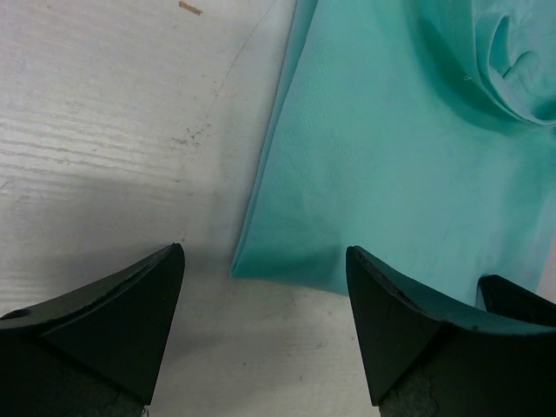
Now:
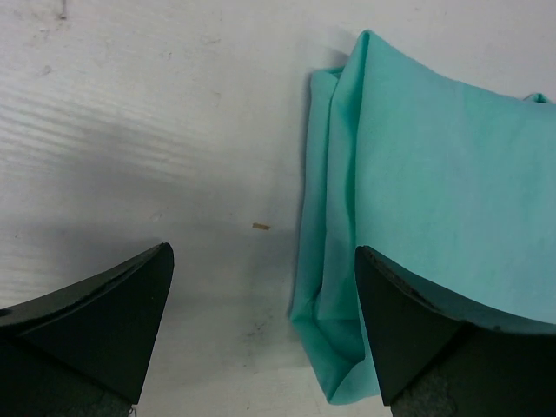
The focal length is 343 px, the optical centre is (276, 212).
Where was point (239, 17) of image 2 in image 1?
out of view
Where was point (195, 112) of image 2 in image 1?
out of view
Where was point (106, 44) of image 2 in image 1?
out of view
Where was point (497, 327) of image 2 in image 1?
on the gripper
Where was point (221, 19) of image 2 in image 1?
out of view
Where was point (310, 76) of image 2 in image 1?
out of view
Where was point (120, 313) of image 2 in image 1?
on the gripper
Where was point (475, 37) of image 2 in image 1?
out of view
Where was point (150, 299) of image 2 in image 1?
on the gripper
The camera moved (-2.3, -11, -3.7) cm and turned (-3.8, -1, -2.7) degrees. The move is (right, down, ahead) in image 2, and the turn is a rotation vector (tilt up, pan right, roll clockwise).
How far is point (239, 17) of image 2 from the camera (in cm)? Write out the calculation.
In image 1: out of view, so can't triangulate
Estimated depth ≈ 16.2 cm
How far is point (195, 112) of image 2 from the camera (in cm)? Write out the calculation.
In image 1: out of view, so can't triangulate
Estimated depth ≈ 15.9 cm
